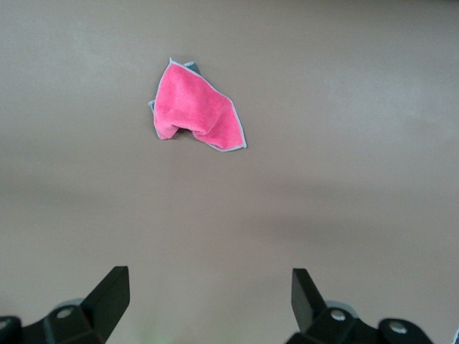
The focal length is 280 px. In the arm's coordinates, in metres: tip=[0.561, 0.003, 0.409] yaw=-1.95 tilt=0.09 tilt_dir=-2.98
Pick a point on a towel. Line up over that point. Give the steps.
Towel: at (187, 103)
Spot straight below the gripper: (214, 163)
Error right in the picture ≈ -0.046 m
Error up in the picture ≈ 0.117 m
Picture right, in the arm's axes = (cos(yaw), sin(yaw)) = (cos(-1.95), sin(-1.95)) = (-0.370, -0.929)
Picture up, in the arm's axes = (-sin(yaw), cos(yaw)) = (0.929, -0.370)
Move = error right · picture right + error up · picture up = -0.046 · (-0.370, -0.929) + 0.117 · (0.929, -0.370) = (0.126, -0.001) m
New position = tip + move = (0.561, 0.003) + (0.126, -0.001) = (0.687, 0.002) m
Distance to move = √(0.126² + (-0.001)²) = 0.126 m
Lined up already (within 0.02 m)? 0.126 ≥ 0.02, so no
